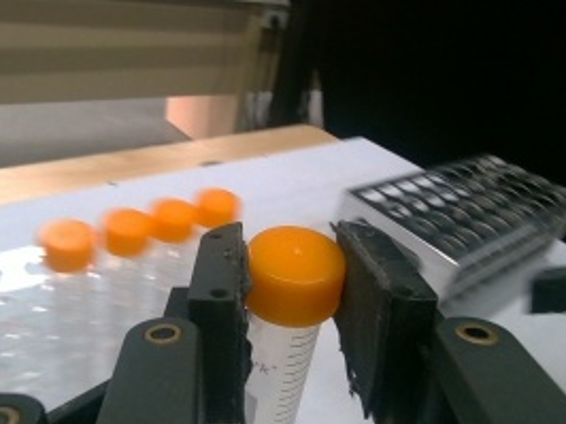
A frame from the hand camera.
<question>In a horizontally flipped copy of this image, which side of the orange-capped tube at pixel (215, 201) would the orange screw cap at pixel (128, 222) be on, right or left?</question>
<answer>right</answer>
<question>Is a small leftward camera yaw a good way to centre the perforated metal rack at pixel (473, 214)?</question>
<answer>no</answer>
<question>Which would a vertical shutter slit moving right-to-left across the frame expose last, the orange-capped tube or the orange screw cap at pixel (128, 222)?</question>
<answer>the orange screw cap</answer>
